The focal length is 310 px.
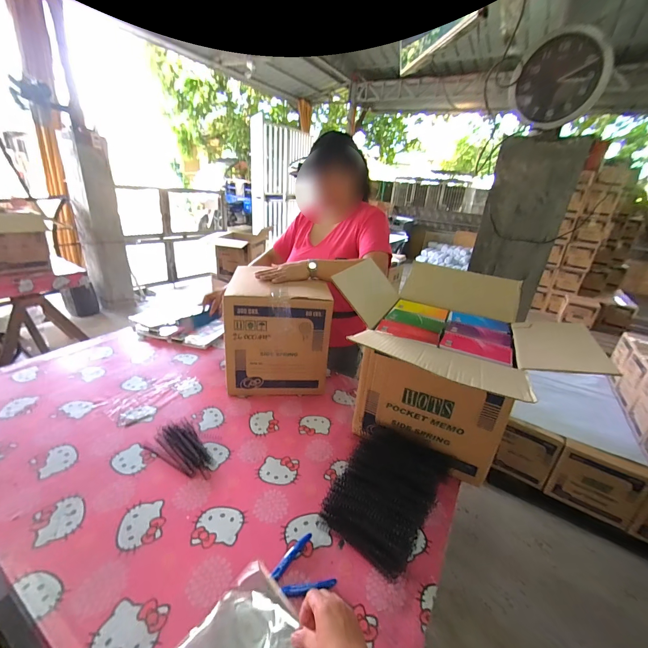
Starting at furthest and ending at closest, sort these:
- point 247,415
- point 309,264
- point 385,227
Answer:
point 385,227 > point 309,264 > point 247,415

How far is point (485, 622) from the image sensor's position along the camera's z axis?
3.674ft

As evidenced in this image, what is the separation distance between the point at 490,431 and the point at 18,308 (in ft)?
7.316

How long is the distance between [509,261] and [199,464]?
1.329 m

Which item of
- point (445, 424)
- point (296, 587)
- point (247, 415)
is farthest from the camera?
point (247, 415)

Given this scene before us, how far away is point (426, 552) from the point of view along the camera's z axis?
547 mm

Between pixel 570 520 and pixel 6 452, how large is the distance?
2.123m

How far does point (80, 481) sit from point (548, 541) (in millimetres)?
1873

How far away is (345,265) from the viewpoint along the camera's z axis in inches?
35.71

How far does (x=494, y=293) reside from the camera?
0.867 m

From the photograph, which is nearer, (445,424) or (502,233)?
(445,424)

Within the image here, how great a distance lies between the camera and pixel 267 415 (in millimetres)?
828

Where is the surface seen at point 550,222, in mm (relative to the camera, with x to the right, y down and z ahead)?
(842, -376, 1170)

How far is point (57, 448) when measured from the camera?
0.674 meters

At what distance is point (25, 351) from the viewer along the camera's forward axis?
2.016 metres

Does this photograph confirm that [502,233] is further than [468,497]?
No

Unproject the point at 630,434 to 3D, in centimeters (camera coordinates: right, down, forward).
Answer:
(150.5, 54.1, 154.5)

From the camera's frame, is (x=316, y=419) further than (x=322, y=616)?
Yes

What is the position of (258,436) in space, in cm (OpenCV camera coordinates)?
(-15.8, 27.2, 75.8)

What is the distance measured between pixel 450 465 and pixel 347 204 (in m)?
0.894

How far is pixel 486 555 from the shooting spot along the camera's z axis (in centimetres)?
135.5

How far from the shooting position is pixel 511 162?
1.220m

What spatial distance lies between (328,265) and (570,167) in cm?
98.8
